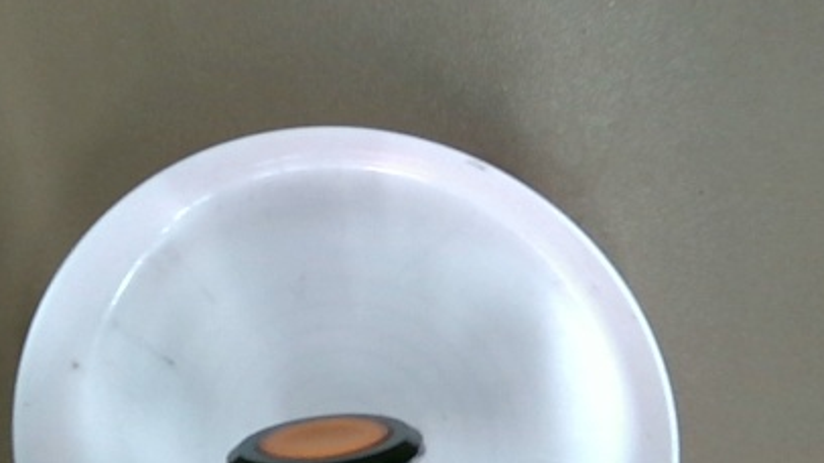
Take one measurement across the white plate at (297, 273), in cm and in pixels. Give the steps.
Physical span ≈ 18.2 cm
Opposite edges: (18, 374), (673, 406)
Apparent span = √((673 - 18)² + (406 - 374)²) = 656 px
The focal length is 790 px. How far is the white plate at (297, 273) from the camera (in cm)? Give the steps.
Distance from the camera = focal length × physical span / apparent span = 790 × 18.2 / 656 = 21.9 cm
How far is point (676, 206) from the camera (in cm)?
21.6
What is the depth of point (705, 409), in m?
0.227
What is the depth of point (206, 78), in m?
0.218
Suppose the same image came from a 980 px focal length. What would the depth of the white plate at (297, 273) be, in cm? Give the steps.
Distance from the camera = focal length × physical span / apparent span = 980 × 18.2 / 656 = 27.2 cm
